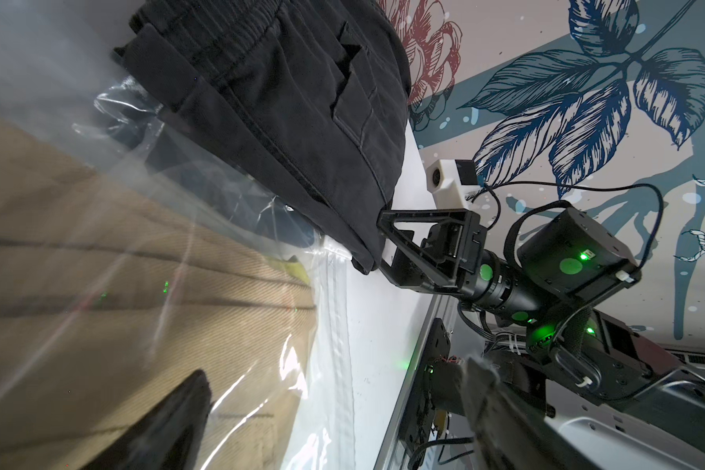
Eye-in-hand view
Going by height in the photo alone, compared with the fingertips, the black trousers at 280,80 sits higher.
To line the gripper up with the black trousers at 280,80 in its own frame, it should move 37 millimetres left and 91 millimetres up.
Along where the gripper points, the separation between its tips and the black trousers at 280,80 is 131 millimetres.
